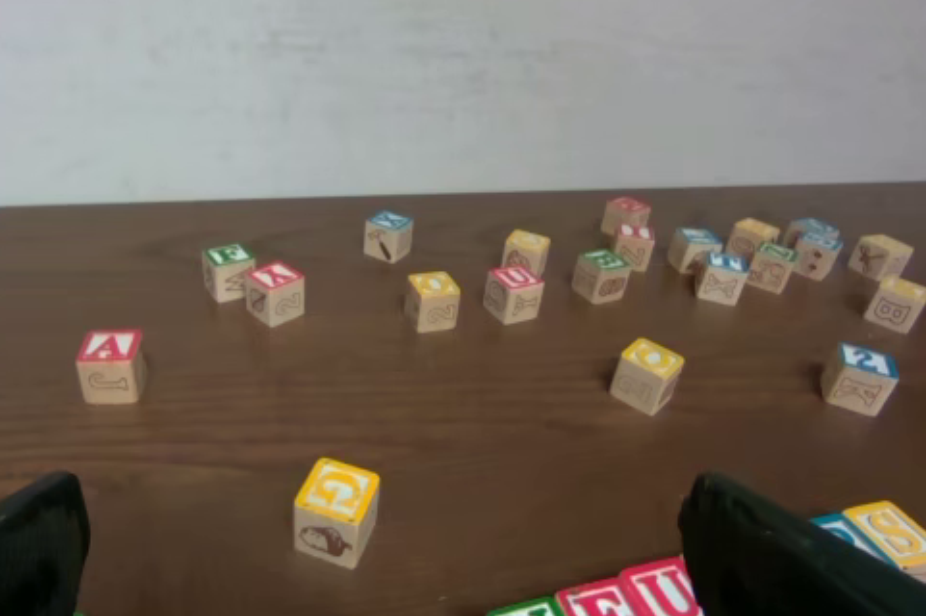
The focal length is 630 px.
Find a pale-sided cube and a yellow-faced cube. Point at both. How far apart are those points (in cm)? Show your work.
Pale-sided cube: pixel (339, 495), depth ≈ 27.0 cm
Yellow-faced cube: pixel (651, 364), depth ≈ 36.8 cm
Difference in the image plane ≈ 18.3 cm
Depth difference = 36.8 - 27.0 = 9.8 cm
Distance = sqrt(difference in the image plane^2 + depth difference^2) = sqrt(18.3^2 + 9.8^2) = 20.8 cm
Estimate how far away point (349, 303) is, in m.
0.461
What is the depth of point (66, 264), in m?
0.481
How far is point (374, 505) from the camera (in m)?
0.280
